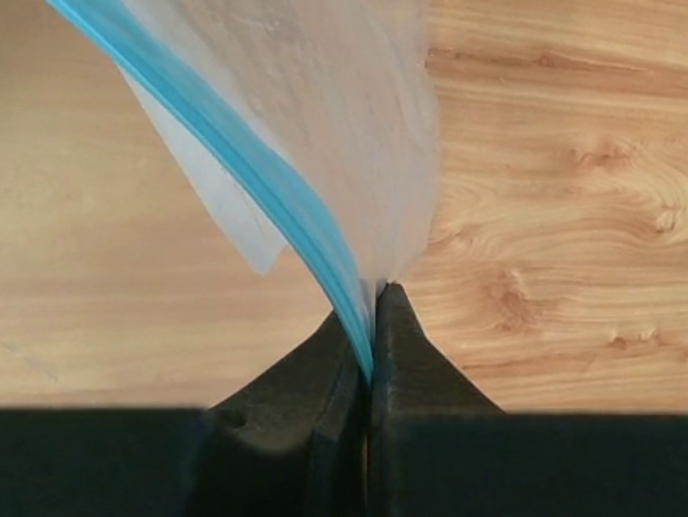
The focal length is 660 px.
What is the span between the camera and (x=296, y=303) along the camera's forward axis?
37.2cm

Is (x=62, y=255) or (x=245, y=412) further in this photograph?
(x=62, y=255)

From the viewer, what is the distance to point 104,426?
0.035 m

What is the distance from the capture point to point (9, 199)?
335 mm

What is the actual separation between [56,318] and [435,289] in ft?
0.662

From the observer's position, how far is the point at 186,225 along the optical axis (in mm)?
353

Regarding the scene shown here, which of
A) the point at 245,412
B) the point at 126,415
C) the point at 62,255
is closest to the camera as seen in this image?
the point at 126,415

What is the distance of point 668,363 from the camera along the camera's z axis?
0.428 meters

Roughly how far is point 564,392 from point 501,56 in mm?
213

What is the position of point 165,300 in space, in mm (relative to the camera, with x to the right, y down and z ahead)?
(-93, 21, 358)

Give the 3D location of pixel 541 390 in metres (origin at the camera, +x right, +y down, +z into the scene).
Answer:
(0.124, 0.083, 0.413)

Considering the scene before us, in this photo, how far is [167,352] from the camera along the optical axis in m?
0.364

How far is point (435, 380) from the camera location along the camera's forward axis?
91 millimetres

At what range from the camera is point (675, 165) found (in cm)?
40.1

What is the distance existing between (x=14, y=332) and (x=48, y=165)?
0.280 ft

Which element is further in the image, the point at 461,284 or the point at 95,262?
the point at 461,284

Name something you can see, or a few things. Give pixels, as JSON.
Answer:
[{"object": "zip-top bag", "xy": [294, 14]}]

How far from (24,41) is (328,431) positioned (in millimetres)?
315
